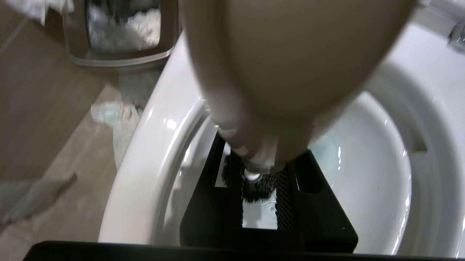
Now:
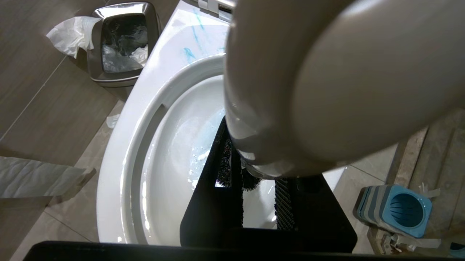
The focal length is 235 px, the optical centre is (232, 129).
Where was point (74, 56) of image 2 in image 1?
[41, 20]
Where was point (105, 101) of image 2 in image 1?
[89, 85]
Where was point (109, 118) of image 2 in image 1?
[95, 108]
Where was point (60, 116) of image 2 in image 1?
[23, 108]
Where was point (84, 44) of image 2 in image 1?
[57, 2]
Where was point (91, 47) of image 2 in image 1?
[70, 8]
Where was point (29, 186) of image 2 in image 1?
out of view
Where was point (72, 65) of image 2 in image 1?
[39, 34]
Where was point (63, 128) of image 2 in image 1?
[28, 124]
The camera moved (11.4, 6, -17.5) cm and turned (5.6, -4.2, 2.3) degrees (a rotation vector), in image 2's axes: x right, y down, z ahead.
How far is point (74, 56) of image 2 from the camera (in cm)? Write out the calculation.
In image 1: (41, 20)
Lens distortion: small
Without the rotation = (41, 20) rotated by (-5.6, 4.2, -2.3) degrees = (71, 58)
Parallax in x = 71 - 74 = -3 px, too small to triangulate
Depth ≈ 58.8 cm
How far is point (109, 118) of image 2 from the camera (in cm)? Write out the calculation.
In image 1: (95, 108)
Lens distortion: small
Without the rotation = (95, 108) rotated by (-5.6, 4.2, -2.3) degrees = (117, 136)
Parallax in y = 136 - 118 = 18 px
Pixels from centre = 136 - 129 = 7 px
Depth = (focal length * move down - pixels from centre * move ahead) / parallax = (235 * 6 - 7 * (-17.5)) / 18 = (1410 - (-122.5)) / 18 = 1532.5 / 18 = 85.1 cm
